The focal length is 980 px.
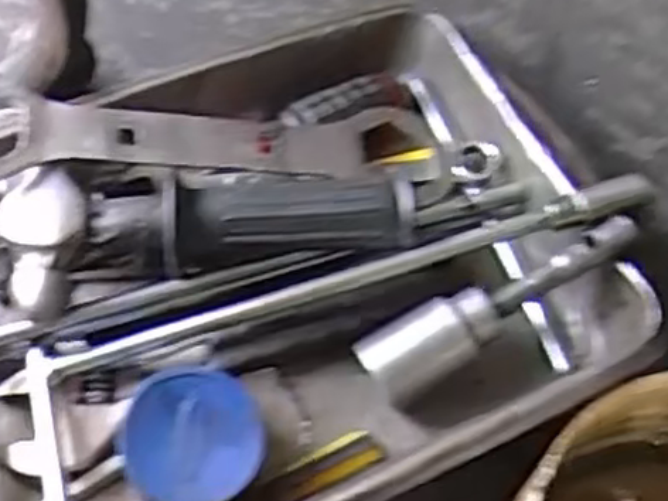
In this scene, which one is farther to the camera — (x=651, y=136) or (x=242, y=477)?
(x=651, y=136)

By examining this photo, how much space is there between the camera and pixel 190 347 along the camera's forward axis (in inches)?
18.38

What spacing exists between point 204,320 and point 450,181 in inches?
6.23

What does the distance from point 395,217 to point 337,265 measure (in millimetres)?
36

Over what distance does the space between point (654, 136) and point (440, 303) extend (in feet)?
0.650

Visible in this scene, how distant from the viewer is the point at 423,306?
0.473m

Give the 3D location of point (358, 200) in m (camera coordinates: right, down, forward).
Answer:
(0.012, -0.024, 0.464)

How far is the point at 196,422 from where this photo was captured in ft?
1.380

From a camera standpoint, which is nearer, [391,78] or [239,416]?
[239,416]

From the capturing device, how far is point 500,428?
0.431 metres

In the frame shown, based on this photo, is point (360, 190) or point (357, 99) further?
point (357, 99)

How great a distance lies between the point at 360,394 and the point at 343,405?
0.033ft

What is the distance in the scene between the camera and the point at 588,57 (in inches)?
23.74

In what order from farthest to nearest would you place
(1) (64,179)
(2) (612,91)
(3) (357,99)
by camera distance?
1. (2) (612,91)
2. (3) (357,99)
3. (1) (64,179)

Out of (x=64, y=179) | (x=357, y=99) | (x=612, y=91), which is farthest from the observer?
(x=612, y=91)

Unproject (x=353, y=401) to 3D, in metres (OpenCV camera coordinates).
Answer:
(0.009, 0.073, 0.480)

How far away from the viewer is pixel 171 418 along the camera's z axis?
419mm

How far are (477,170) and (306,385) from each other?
151mm

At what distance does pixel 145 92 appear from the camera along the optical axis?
1.682 feet

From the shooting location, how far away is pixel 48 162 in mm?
454

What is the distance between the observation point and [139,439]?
1.370ft

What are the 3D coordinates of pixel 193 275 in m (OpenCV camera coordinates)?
(-0.068, 0.012, 0.469)

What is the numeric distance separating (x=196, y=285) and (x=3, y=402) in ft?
0.352
